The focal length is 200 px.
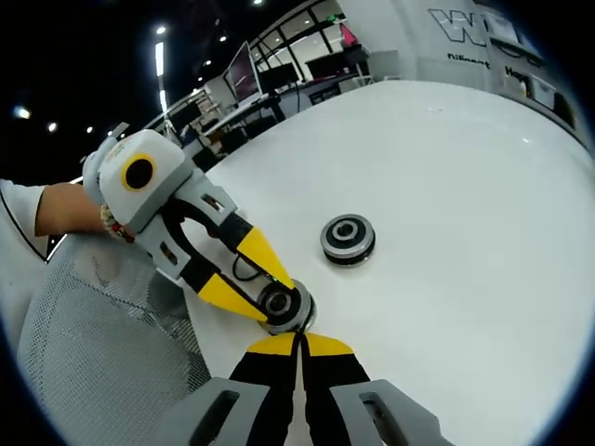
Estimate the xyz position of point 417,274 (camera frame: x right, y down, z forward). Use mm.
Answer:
(84, 27, 121)

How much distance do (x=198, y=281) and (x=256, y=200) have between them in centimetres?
17.6

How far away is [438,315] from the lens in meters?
0.10

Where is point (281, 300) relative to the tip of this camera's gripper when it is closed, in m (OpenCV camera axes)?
(-0.017, -0.019, 0.002)

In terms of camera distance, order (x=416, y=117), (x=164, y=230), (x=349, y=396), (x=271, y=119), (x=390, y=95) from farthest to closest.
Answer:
(x=271, y=119) → (x=390, y=95) → (x=416, y=117) → (x=164, y=230) → (x=349, y=396)

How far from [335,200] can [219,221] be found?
0.12m

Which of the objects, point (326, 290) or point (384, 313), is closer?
point (384, 313)

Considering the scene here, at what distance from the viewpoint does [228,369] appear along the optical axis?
0.12 m

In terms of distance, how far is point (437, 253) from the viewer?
0.12m

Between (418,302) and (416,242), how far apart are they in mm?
50

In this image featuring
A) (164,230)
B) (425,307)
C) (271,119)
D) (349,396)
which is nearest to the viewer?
(349,396)

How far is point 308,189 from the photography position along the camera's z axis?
0.24m

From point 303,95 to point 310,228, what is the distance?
82.53 inches

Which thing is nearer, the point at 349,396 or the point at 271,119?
the point at 349,396

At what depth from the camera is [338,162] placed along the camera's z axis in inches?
10.29

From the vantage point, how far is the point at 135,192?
0.339 feet

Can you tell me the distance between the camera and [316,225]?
0.631 feet

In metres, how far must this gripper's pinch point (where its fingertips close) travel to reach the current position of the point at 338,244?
0.06

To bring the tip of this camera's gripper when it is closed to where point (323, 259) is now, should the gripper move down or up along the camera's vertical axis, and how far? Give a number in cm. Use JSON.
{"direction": "up", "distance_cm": 4.3}

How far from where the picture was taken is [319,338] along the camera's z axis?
94 millimetres

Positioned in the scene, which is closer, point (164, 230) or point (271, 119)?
point (164, 230)

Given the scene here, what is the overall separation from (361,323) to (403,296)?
34 millimetres

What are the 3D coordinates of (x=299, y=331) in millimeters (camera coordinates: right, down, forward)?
(0, 62, 119)

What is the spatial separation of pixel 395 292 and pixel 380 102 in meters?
0.54

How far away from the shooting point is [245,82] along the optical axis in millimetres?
573

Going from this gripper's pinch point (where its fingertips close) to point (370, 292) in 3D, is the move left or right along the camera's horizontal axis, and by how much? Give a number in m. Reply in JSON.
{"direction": "right", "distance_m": 0.045}

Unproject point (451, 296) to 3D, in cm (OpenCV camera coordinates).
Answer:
(10.2, 4.0, 9.9)
